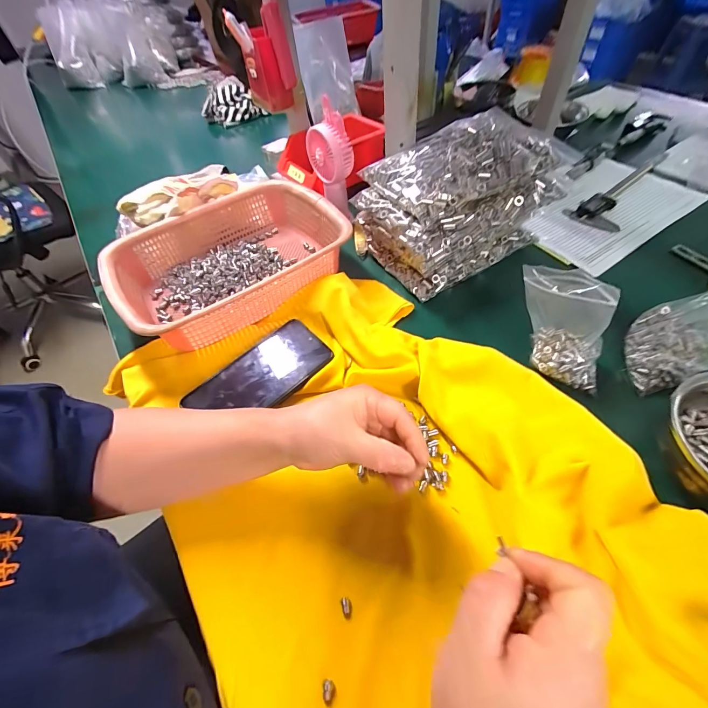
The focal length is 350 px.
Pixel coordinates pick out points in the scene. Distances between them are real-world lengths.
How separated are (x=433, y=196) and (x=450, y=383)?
207mm

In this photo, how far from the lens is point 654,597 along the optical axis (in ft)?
0.77

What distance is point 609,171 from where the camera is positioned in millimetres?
642

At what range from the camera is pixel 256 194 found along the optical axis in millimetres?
541

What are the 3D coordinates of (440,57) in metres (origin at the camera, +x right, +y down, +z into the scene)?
(0.183, -0.627, 0.745)

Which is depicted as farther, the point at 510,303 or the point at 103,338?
the point at 103,338

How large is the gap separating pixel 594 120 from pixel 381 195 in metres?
0.63

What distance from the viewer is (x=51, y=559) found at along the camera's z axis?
196 millimetres

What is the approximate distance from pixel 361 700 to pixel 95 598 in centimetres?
18.4

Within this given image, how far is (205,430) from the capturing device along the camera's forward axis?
0.922 ft

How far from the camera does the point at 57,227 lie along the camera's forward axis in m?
1.24

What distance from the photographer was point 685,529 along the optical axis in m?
0.26

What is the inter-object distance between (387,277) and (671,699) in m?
0.46

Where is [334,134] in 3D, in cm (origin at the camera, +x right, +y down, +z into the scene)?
(-2.6, -29.5, 47.2)

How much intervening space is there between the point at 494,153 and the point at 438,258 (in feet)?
0.45

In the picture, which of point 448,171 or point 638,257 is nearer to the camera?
point 448,171

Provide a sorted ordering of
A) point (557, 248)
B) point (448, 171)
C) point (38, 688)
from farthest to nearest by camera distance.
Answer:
point (557, 248)
point (448, 171)
point (38, 688)

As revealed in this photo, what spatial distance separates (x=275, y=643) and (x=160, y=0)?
6.773ft

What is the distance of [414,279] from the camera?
467 millimetres

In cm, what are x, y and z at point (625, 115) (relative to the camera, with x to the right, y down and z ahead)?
(56.6, -49.7, 73.2)

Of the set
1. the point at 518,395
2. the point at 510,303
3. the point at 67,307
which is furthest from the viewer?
the point at 67,307

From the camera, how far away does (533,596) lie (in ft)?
0.58

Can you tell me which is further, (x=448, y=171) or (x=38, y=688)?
(x=448, y=171)
